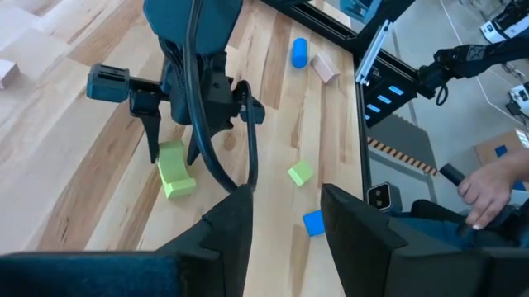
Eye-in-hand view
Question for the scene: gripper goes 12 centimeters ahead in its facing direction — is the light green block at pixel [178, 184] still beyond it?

Yes

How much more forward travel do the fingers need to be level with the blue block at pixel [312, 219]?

~22.4 centimeters

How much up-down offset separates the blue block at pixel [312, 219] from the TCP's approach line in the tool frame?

16.2 centimeters down

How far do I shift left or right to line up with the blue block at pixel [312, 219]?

5.4 centimeters to the right

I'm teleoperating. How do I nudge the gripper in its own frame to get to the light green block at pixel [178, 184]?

11.1 centimeters to the left / 8.5 centimeters down / 17.8 centimeters forward

